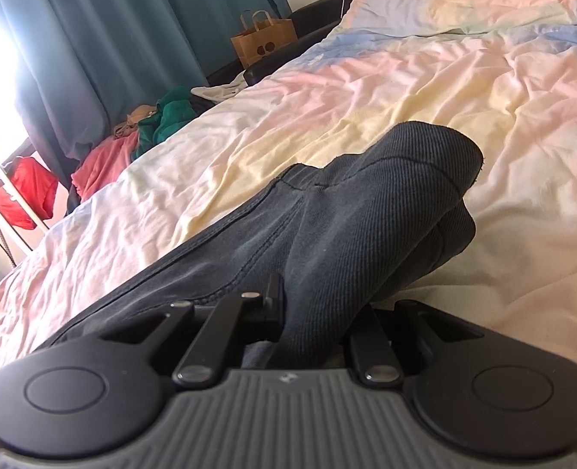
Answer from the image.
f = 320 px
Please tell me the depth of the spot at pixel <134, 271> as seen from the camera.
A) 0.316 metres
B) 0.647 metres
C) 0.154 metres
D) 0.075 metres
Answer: A
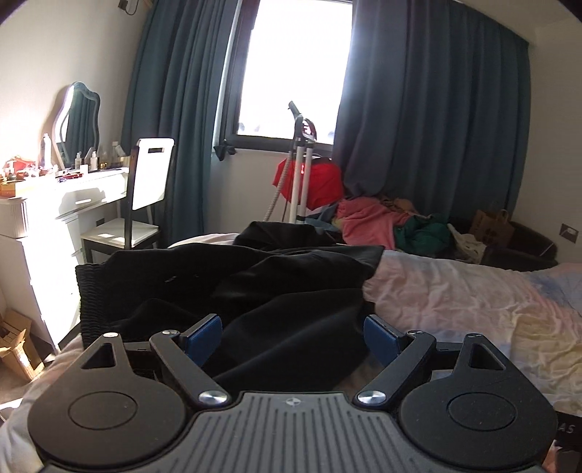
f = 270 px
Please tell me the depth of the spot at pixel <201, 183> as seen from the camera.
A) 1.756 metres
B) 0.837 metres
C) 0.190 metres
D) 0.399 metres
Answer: A
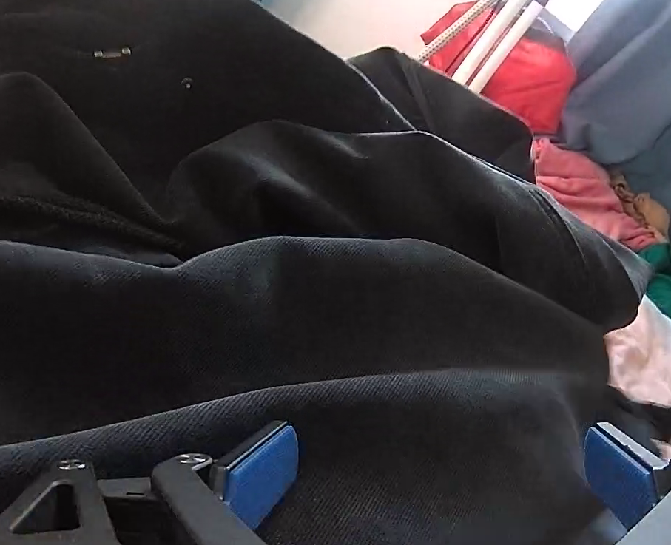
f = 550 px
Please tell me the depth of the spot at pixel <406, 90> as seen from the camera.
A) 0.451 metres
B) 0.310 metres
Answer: A
